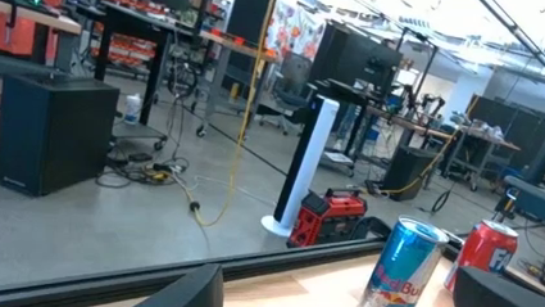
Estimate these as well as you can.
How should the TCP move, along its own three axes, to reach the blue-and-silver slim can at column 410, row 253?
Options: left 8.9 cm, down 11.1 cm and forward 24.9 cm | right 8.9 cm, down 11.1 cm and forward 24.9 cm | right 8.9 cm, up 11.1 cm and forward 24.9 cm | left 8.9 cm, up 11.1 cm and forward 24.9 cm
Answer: right 8.9 cm, down 11.1 cm and forward 24.9 cm
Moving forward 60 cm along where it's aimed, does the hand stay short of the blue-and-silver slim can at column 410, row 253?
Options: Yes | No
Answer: No
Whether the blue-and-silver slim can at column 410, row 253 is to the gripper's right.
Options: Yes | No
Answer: Yes
